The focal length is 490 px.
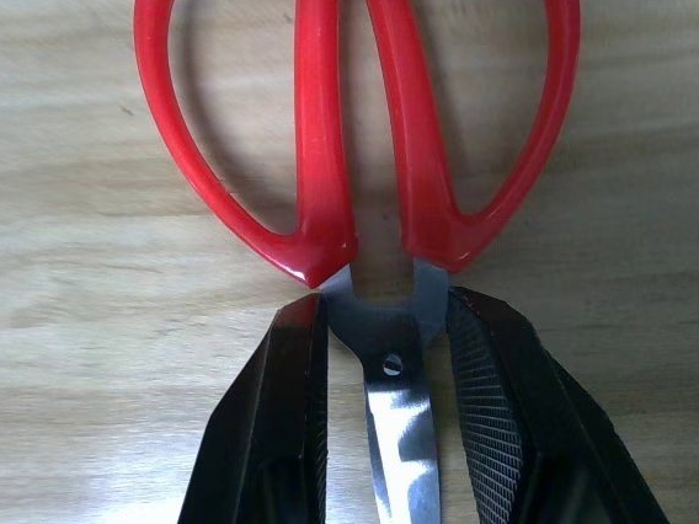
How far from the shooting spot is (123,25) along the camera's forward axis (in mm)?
113

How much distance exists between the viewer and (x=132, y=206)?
11.1 centimetres

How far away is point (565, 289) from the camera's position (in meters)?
0.106

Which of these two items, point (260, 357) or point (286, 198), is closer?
point (260, 357)

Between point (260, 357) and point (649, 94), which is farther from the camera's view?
point (649, 94)

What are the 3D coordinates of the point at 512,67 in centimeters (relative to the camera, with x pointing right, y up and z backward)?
(3.7, 4.4, -10.9)

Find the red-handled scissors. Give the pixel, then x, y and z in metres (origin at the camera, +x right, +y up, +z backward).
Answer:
(323, 133), at (-0.005, 0.026, -0.099)

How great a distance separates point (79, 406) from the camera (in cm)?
11.0

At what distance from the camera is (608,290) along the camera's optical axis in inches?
4.22

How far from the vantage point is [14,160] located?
0.112 meters

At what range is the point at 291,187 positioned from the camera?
0.353ft

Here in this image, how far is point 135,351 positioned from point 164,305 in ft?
0.041

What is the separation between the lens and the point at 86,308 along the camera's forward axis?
0.111m

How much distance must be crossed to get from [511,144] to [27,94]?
0.113 m

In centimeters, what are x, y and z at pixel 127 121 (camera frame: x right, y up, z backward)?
(-5.2, 3.3, -11.1)

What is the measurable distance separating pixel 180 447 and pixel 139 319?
0.031 meters
